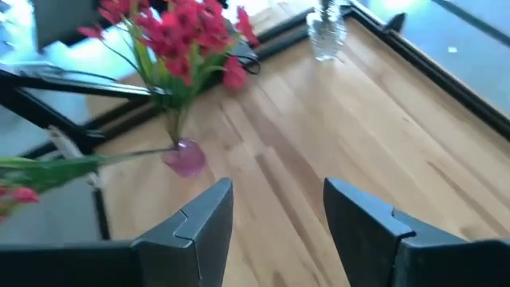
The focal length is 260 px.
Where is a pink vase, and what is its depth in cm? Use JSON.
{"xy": [185, 159], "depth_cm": 48.2}
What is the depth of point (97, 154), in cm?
59.7
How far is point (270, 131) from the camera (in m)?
0.550
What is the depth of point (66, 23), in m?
0.757
